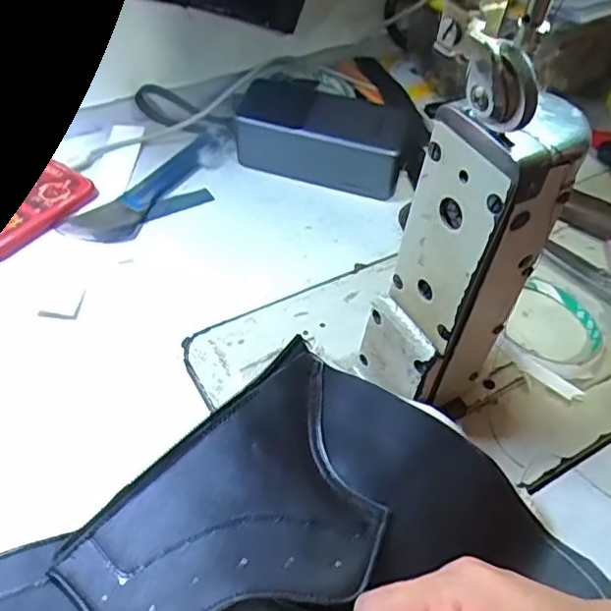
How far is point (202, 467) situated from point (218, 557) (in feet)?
0.14

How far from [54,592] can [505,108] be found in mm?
256

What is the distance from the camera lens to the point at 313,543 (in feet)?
0.88

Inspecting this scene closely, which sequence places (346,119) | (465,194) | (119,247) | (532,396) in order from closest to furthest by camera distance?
(465,194) → (532,396) → (119,247) → (346,119)

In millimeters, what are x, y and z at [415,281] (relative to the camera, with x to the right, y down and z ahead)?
(53, -12, 294)

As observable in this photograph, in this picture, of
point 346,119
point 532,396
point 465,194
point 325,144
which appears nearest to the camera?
point 465,194

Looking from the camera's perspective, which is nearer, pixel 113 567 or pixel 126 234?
pixel 113 567

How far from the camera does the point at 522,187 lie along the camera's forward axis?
0.22 meters

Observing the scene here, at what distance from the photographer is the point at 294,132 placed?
462 millimetres

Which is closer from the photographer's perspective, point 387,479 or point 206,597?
point 206,597

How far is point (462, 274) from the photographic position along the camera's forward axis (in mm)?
260

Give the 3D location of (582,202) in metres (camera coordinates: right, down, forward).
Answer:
(0.202, -0.075, 0.447)

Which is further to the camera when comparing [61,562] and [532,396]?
[532,396]

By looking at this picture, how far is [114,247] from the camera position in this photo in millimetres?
418

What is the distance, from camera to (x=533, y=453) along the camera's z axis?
1.118 ft

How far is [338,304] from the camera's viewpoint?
15.80 inches

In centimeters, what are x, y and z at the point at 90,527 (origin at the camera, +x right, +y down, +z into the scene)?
(-9.5, 9.8, 26.9)

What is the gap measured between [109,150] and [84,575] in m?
0.33

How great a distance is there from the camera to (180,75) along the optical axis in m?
0.52

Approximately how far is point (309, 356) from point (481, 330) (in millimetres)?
91

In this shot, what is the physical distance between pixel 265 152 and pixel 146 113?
117mm

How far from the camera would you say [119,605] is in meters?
0.24

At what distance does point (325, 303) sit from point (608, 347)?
0.608ft
